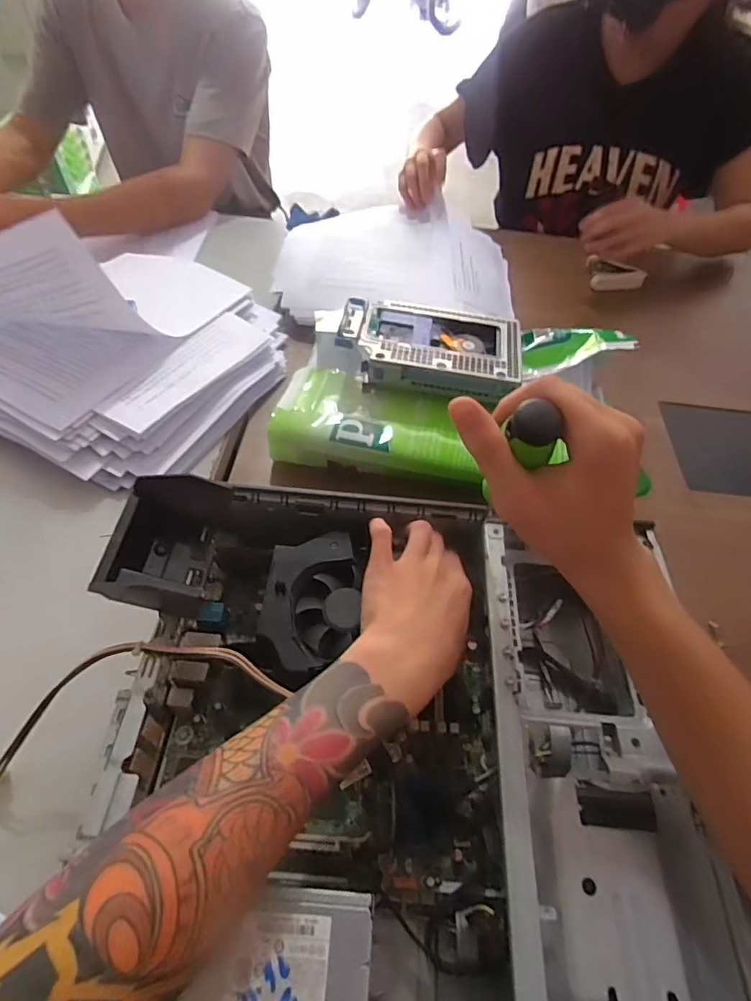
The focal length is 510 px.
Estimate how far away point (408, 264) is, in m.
0.722
